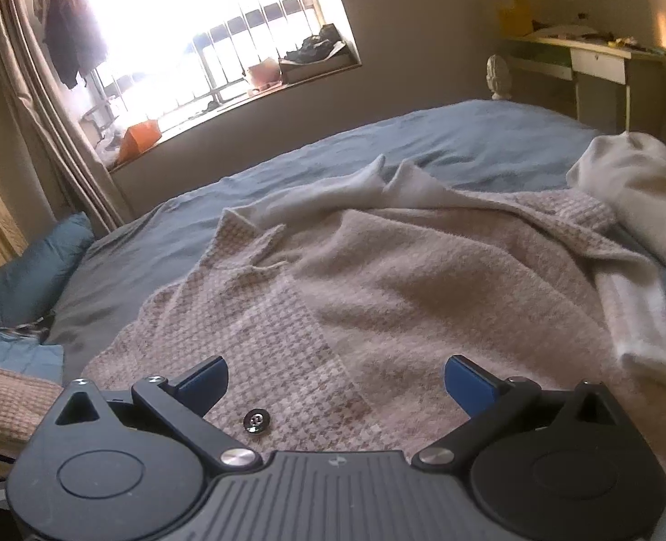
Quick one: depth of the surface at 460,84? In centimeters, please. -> 141.0 centimeters.
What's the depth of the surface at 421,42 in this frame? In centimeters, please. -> 130.5 centimeters.
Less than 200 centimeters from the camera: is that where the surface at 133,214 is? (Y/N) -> Y.
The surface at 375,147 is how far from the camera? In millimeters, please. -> 749 millimeters.
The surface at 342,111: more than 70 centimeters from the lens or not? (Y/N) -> Y.
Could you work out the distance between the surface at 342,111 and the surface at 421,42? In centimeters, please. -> 52.6 centimeters.
